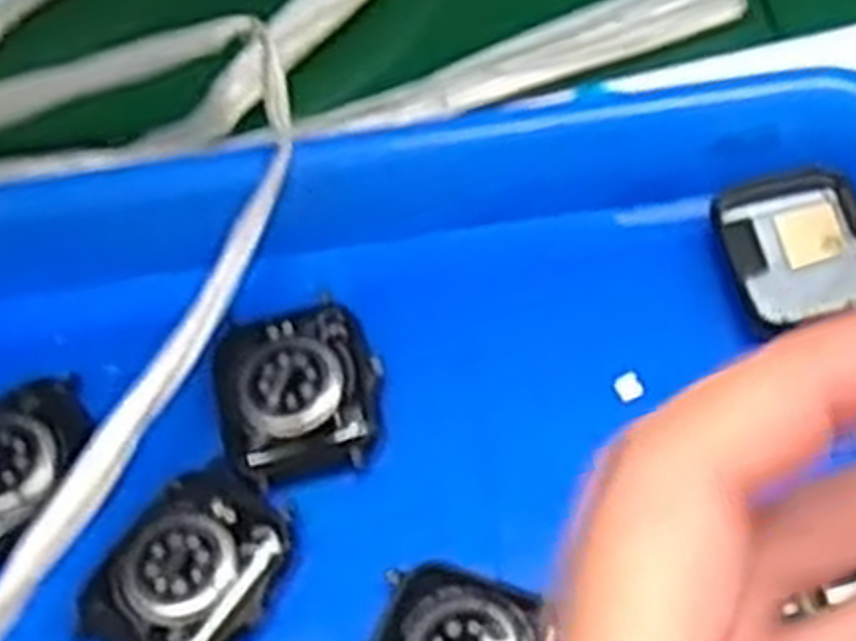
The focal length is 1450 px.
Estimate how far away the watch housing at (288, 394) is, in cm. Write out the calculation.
Opposite edges: (297, 309), (297, 483)
Actual size ~ 4.2 cm
Size in pixels = 483 - 309 = 174 px
Depth = focal length * actual size / size in pixels = 1450 * 4.2 / 174 = 35.0 cm
